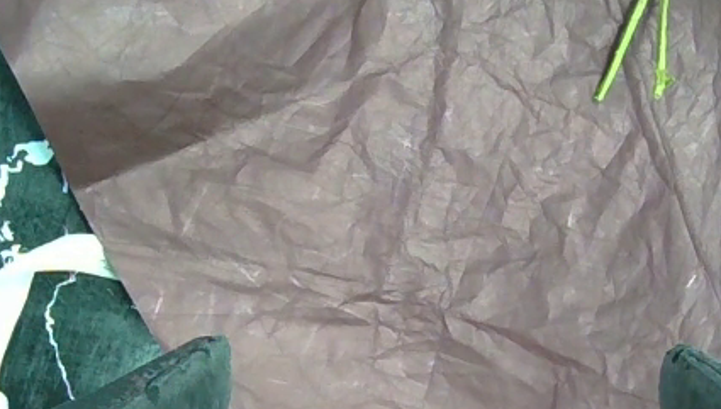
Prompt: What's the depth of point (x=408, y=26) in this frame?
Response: 339 millimeters

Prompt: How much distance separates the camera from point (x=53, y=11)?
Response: 290 millimeters

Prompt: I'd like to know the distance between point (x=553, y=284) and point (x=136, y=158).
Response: 201 millimeters

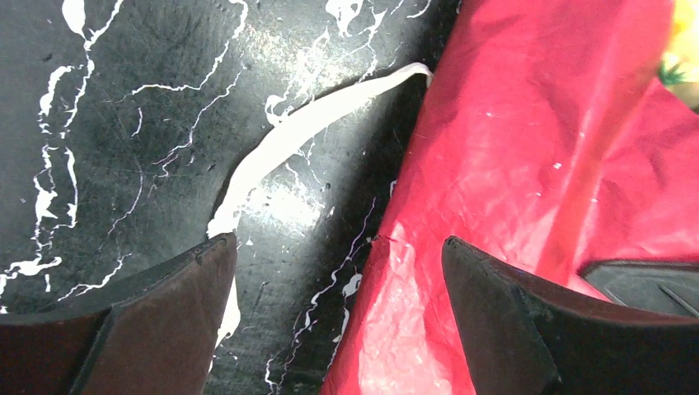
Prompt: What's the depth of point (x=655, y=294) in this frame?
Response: 200 millimeters

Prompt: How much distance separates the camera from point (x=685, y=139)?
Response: 185 millimeters

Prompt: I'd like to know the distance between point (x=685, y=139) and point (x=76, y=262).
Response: 338 millimeters

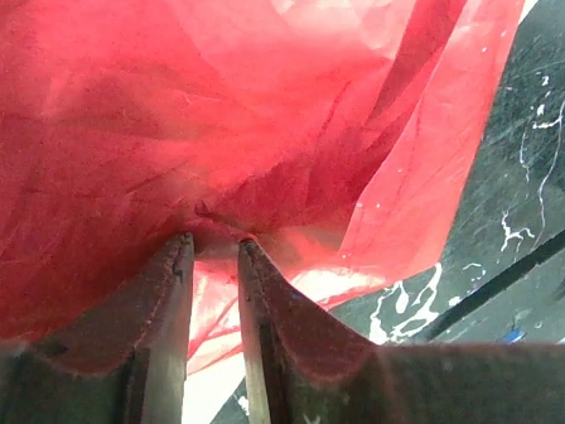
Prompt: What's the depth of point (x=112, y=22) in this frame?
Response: 92 millimeters

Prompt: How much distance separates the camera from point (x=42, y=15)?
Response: 85 millimeters

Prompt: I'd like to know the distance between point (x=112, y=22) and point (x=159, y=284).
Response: 50 millimeters

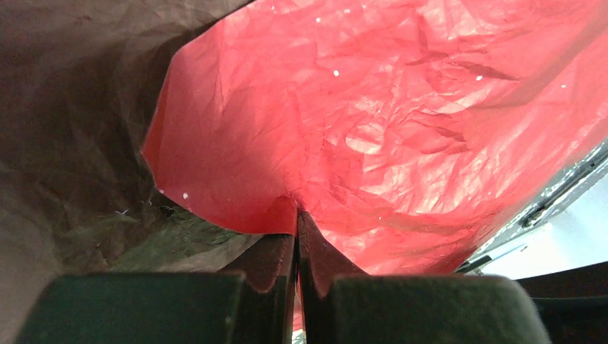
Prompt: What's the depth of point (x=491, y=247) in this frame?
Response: 522 millimeters

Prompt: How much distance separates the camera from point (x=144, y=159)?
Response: 90 millimeters

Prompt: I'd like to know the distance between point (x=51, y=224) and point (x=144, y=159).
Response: 33 millimeters

